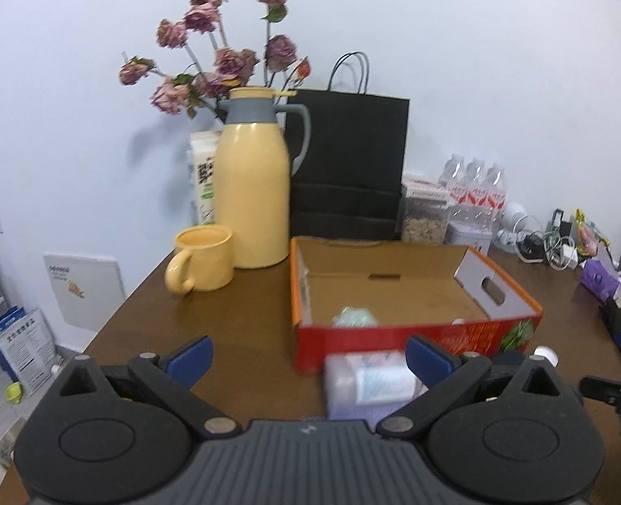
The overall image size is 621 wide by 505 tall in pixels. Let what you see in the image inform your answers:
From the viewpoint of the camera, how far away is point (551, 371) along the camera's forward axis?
0.221 feet

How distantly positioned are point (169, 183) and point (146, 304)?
0.44 m

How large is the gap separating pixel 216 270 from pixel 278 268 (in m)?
0.12

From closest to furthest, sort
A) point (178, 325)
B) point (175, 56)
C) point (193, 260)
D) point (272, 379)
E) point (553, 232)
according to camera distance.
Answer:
point (272, 379) < point (178, 325) < point (193, 260) < point (175, 56) < point (553, 232)

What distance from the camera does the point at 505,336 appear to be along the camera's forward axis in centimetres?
31.0

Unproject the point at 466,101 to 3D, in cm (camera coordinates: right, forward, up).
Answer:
(38.7, 61.4, 37.8)

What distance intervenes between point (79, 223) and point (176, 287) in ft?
2.37

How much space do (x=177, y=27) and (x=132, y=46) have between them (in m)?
0.33

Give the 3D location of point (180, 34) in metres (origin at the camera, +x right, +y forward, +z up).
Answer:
(-0.243, 0.423, 0.415)

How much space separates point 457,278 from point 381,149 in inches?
11.58

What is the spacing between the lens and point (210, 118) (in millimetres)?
671

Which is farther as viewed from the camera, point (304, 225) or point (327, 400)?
point (304, 225)

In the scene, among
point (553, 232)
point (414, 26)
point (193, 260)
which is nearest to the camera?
point (193, 260)

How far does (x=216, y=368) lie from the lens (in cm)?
31.1

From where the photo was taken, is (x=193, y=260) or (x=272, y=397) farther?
(x=193, y=260)

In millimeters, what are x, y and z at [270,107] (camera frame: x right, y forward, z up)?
(-67, 459, 241)

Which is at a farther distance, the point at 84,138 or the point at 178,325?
the point at 84,138

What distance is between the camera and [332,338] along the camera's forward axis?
0.937 feet

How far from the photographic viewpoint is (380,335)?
28.7 cm

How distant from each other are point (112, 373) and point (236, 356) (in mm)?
266

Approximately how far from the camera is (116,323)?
1.172 feet

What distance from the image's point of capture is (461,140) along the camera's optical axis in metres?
0.66

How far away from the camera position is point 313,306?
0.43 meters
